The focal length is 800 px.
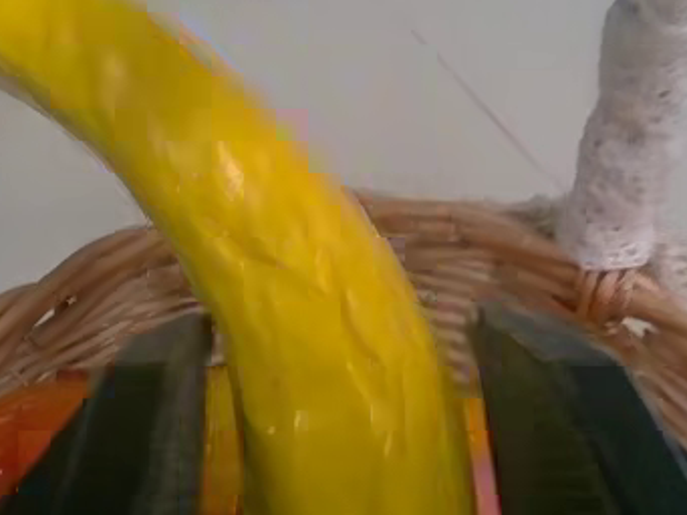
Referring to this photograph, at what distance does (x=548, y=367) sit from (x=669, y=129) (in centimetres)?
9.6

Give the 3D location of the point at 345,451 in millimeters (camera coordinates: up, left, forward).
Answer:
(-21, 0, 86)

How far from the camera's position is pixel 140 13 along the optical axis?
0.345 ft

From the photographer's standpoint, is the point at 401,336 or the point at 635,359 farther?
the point at 635,359

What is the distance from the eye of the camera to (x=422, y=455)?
8.7 cm

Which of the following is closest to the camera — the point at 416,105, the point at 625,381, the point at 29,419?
the point at 625,381

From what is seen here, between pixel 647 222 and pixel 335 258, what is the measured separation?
108 millimetres

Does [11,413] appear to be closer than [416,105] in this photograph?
Yes

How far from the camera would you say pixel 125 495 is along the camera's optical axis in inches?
2.56

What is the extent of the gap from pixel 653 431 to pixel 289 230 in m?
0.044

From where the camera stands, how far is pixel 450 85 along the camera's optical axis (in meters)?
0.424

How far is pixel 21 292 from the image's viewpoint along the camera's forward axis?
7.19 inches

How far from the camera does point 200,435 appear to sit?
0.298 ft

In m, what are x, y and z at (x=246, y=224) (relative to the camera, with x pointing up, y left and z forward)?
(0.004, 0.011, 0.093)

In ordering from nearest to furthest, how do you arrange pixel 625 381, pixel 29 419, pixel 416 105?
pixel 625 381, pixel 29 419, pixel 416 105

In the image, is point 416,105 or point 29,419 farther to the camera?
point 416,105

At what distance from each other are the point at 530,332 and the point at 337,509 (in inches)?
1.25

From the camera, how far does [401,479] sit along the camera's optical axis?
86 mm

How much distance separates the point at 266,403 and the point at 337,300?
0.046 ft

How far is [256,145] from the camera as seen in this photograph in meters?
0.097

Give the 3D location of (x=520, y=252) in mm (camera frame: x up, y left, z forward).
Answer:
(1, -42, 193)

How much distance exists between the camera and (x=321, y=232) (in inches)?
3.72
